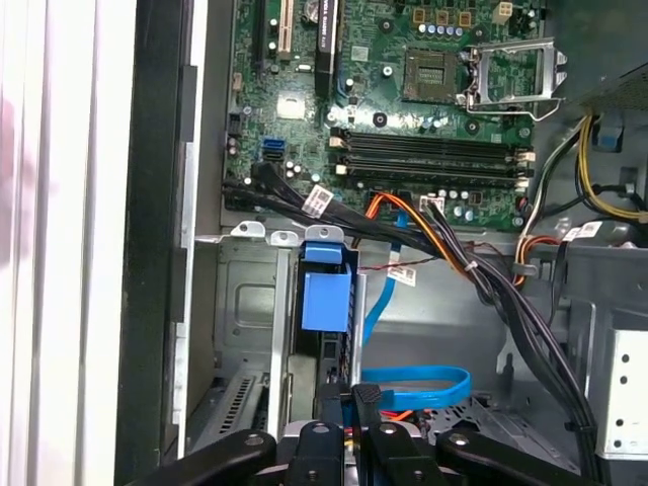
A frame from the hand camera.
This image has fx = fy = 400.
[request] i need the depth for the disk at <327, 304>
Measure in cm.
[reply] 18.5 centimetres.
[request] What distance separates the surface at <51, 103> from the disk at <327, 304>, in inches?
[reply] 12.4 inches.
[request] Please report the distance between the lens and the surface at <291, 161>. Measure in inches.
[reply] 12.7 inches.
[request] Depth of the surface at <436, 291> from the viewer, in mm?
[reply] 351 millimetres.
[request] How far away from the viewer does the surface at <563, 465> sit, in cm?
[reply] 25.4 centimetres.
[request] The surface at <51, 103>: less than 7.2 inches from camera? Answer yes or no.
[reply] No.
